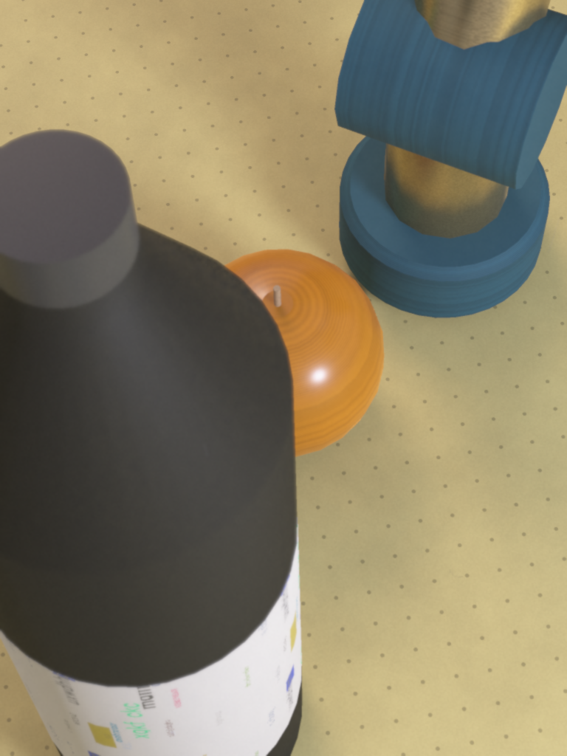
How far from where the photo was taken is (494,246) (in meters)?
0.62

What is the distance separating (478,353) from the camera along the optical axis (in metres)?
0.64

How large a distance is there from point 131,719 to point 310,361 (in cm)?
16.5

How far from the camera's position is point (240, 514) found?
359 millimetres

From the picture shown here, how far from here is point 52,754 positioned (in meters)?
0.57

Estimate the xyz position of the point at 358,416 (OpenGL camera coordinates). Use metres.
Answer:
(0.027, -0.014, -0.592)

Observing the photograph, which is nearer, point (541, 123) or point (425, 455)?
point (541, 123)

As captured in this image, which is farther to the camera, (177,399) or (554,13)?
(554,13)

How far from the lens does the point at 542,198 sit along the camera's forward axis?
2.083 feet

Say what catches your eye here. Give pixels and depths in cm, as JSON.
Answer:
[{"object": "bottle", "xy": [140, 475], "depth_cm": 34.0}]

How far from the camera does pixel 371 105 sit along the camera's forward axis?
0.56 meters

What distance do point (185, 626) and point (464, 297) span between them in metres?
0.28

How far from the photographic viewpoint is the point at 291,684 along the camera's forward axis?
50.7 centimetres

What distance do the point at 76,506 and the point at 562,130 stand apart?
16.05 inches

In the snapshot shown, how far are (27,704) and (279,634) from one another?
0.526 feet

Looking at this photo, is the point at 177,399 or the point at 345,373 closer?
the point at 177,399

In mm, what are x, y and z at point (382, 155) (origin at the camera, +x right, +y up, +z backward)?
(39, 87, -645)

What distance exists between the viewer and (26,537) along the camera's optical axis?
349 millimetres
